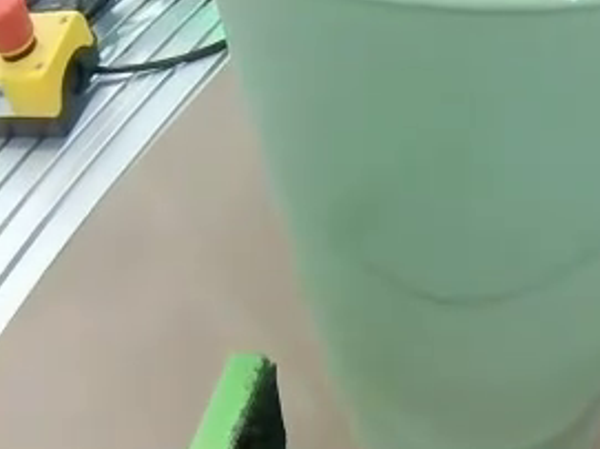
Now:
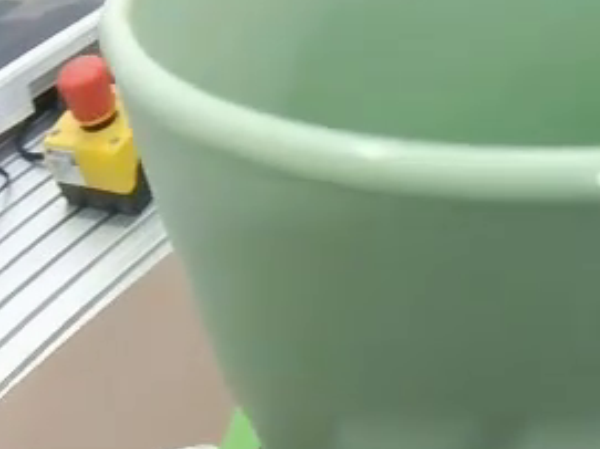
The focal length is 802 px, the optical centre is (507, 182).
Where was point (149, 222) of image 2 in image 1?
[81, 138]
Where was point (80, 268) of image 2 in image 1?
[22, 195]
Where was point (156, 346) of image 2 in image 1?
[163, 230]
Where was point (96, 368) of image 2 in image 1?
[111, 260]
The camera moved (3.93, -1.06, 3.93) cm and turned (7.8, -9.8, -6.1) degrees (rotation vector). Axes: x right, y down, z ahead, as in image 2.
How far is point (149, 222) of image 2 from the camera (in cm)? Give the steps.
In image 1: (81, 138)
Lens distortion: too large to triangulate
Depth ~ 53.6 cm
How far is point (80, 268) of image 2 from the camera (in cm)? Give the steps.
In image 1: (22, 195)
Lens distortion: too large to triangulate
Depth ~ 49.4 cm
